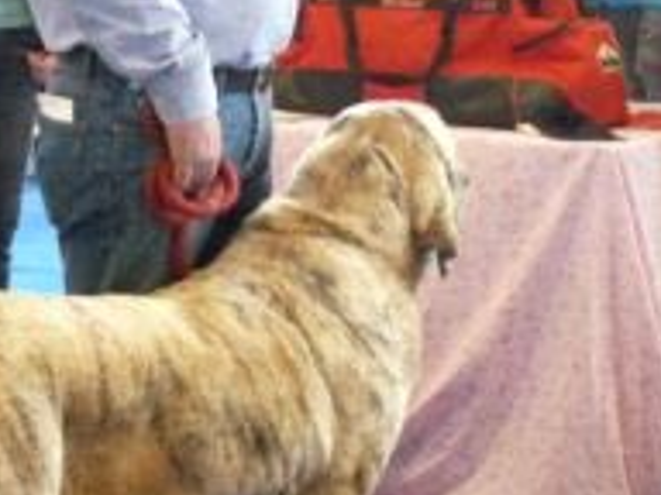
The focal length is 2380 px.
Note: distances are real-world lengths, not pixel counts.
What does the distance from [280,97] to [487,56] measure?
414 mm

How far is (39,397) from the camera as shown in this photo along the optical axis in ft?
9.29

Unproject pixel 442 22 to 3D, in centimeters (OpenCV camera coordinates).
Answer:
(19, -39, 411)

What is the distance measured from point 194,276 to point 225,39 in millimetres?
331

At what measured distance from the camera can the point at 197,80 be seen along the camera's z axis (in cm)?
310

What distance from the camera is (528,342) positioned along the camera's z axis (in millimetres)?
4065

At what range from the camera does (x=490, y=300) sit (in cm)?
408

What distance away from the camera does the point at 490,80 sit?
408 centimetres

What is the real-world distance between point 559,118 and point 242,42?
3.19ft

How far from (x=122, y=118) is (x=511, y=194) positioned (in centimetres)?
103

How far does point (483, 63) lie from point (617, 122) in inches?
10.1

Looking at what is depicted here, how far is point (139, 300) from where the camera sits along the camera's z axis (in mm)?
3083

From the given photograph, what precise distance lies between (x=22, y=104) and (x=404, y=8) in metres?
0.72

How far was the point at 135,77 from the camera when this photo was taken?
3.08 meters

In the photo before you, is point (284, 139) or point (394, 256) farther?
point (284, 139)

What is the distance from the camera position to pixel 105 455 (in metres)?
2.95

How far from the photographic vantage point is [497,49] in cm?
410

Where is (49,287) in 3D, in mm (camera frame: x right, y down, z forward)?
(-737, 104, 6238)

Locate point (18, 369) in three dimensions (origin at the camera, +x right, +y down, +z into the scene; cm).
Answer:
(-37, 15, 282)
